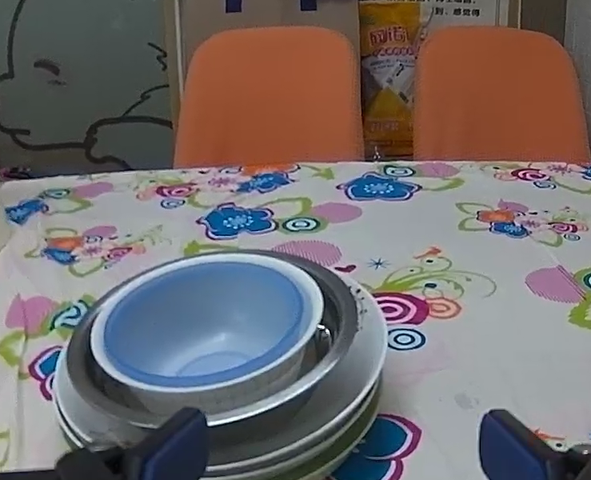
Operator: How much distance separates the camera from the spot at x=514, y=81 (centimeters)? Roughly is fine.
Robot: 113 centimeters
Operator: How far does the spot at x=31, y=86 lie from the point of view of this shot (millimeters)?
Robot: 1664 millimeters
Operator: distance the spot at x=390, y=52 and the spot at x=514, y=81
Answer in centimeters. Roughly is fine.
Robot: 42 centimeters
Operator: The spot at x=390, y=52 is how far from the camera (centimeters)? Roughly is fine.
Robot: 145 centimeters
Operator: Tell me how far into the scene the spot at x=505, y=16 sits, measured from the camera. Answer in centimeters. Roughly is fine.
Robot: 150 centimeters
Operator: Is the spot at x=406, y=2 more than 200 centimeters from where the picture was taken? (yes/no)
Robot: No
